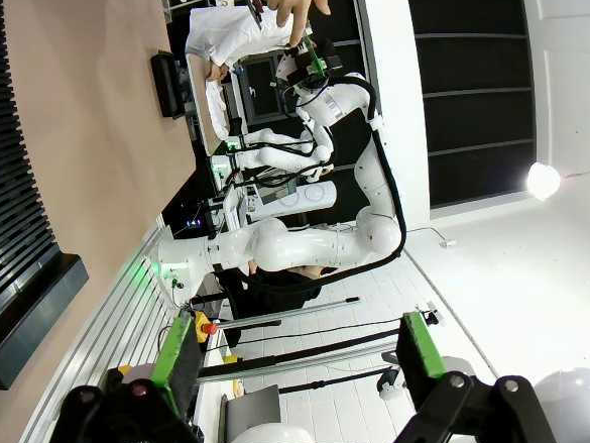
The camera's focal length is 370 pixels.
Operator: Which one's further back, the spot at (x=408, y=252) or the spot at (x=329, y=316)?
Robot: Between the spot at (x=408, y=252) and the spot at (x=329, y=316), the one lying at greater depth is the spot at (x=408, y=252).
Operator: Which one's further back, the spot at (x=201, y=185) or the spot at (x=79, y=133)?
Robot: Between the spot at (x=201, y=185) and the spot at (x=79, y=133), the one lying at greater depth is the spot at (x=201, y=185).
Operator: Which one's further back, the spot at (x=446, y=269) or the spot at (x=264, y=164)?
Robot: Between the spot at (x=446, y=269) and the spot at (x=264, y=164), the one lying at greater depth is the spot at (x=446, y=269).
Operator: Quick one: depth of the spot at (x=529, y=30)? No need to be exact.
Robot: The camera sees the spot at (x=529, y=30) at a depth of 4.3 metres.
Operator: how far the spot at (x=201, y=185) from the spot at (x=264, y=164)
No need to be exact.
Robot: As the crow flies, the spot at (x=201, y=185) to the spot at (x=264, y=164) is 0.4 metres.
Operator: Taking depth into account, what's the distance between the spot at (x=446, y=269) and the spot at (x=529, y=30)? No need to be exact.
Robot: The segment joining the spot at (x=446, y=269) and the spot at (x=529, y=30) has a length of 4.0 metres.
